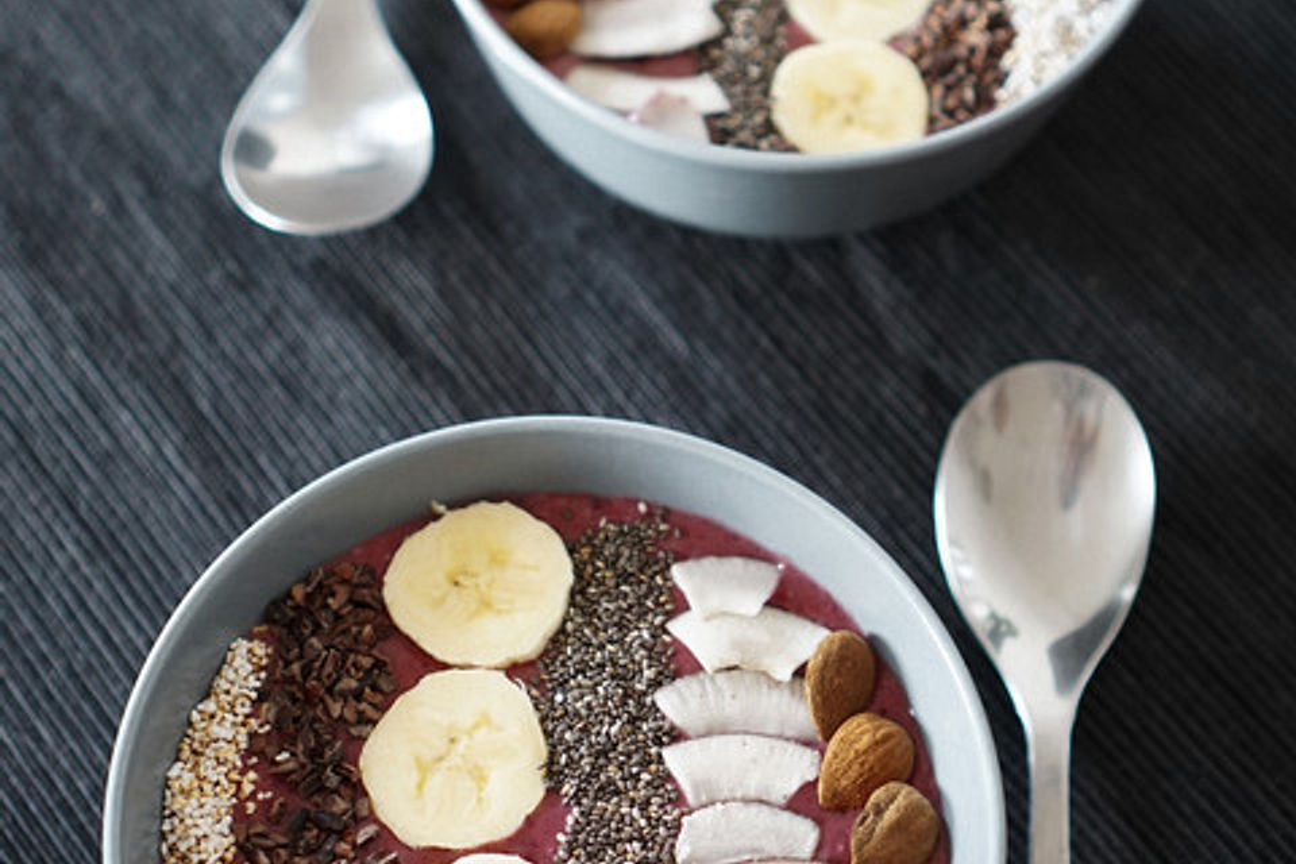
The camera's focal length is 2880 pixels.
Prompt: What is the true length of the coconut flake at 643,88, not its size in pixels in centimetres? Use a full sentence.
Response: The span of the coconut flake at 643,88 along its longest direction is 3.0 cm.

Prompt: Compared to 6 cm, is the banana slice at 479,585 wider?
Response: no

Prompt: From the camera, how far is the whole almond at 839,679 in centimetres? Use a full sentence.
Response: Along the camera's viewing axis, the whole almond at 839,679 is 45.9 cm out.

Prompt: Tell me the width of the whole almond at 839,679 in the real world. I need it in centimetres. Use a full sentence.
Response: For the whole almond at 839,679, the width is 1.1 cm.

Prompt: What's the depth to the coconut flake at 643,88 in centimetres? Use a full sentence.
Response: The range from the camera to the coconut flake at 643,88 is 52.0 cm.

